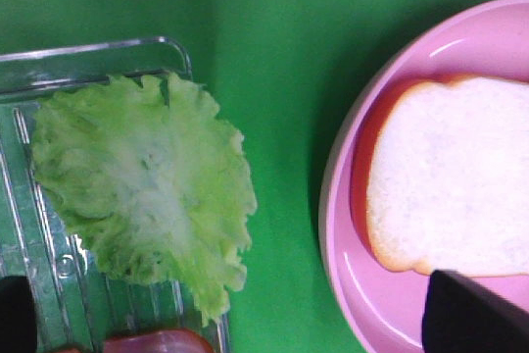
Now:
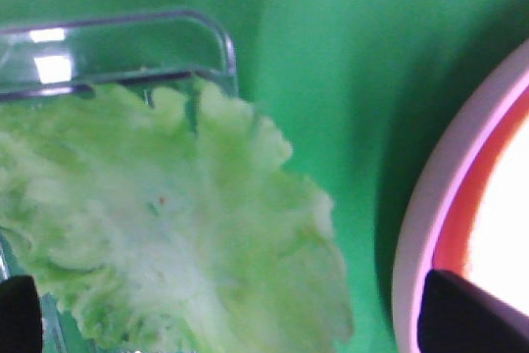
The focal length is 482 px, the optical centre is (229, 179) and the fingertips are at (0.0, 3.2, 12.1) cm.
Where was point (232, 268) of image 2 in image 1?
[194, 193]
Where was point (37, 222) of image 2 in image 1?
[68, 182]
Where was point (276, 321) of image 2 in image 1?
[218, 217]
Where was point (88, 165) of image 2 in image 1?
[104, 133]
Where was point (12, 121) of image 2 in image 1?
[61, 101]
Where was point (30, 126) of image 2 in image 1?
[71, 104]
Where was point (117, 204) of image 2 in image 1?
[121, 163]
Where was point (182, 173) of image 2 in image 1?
[162, 133]
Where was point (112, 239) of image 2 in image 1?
[118, 192]
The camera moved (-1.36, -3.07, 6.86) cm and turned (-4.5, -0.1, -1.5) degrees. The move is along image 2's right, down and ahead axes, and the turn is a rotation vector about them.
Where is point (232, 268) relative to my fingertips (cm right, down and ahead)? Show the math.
Same point in image 1: (194, 193)
Lens distortion: small
With the camera's turn undone = (194, 193) rotated by (4.5, 0.1, 1.5) degrees = (195, 154)
Shift in y = 154 - 268 = -114 px
Pixels from centre = 154 - 179 = -25 px
Depth = (focal length * move down - pixels from centre * move ahead) / shift = (482 * (-3.07) - (-25) * 6.86) / (-114) = (-1479.74 - (-171.5)) / (-114) = -1308.24 / (-114) = 11.5 cm
Right of the camera = (x - centre x) * depth / focal length = (232 - 229) * 11.5 / 482 = 0.1 cm
Down from the camera = (y - centre y) * depth / focal length = (268 - 179) * 11.5 / 482 = 2.1 cm
From the fingertips = (right, down, depth) - fingertips = (0.1, 2.1, 11.5) - (0.0, 3.2, 12.1) = (0.1, -1.1, -0.6) cm
If I closed now, would that point be between the fingertips? maybe
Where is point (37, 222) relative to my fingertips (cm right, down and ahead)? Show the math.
Same point in image 1: (68, 182)
Lens distortion: small
With the camera's turn undone = (68, 182) rotated by (4.5, 0.1, 1.5) degrees = (69, 140)
Shift in y = 140 - 222 = -82 px
Pixels from centre = 140 - 179 = -39 px
Depth = (focal length * move down - pixels from centre * move ahead) / shift = (482 * (-3.07) - (-39) * 6.86) / (-82) = (-1479.74 - (-267.54)) / (-82) = -1212.2 / (-82) = 14.8 cm
Right of the camera = (x - centre x) * depth / focal length = (37 - 229) * 14.8 / 482 = -5.9 cm
Down from the camera = (y - centre y) * depth / focal length = (222 - 179) * 14.8 / 482 = 1.3 cm
From the fingertips = (right, down, depth) - fingertips = (-5.9, 1.3, 14.8) - (0.0, 3.2, 12.1) = (-5.9, -1.9, 2.7) cm
If I closed now, would that point be between the fingertips? no
